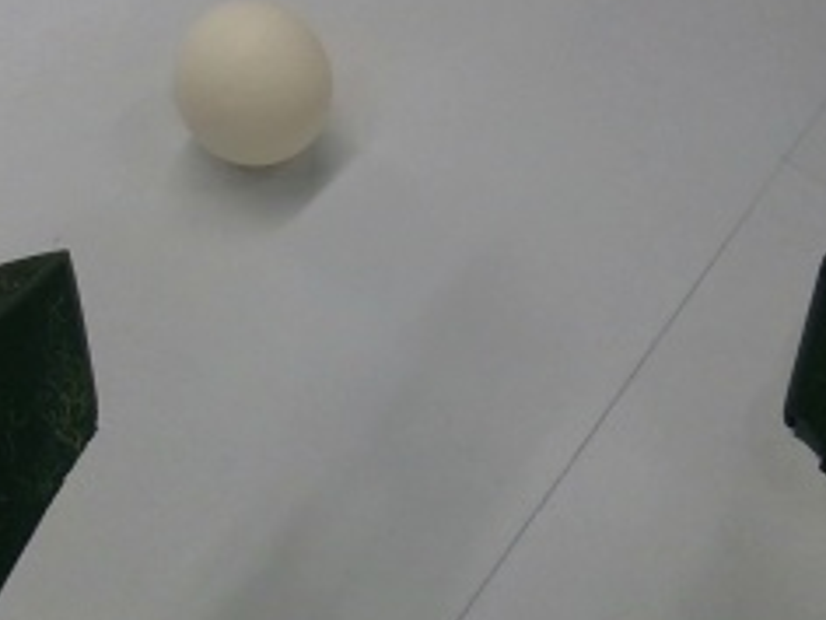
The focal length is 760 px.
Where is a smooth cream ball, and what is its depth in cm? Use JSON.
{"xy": [253, 61], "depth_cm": 17.5}
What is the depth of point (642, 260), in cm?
19.8
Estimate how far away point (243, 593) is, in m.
0.15
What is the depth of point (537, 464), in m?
0.17
